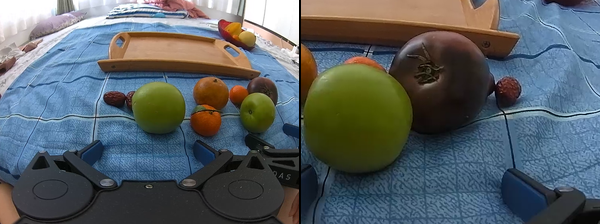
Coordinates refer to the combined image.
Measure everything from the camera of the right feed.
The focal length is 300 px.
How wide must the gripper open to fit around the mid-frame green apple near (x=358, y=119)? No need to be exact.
0.05 m
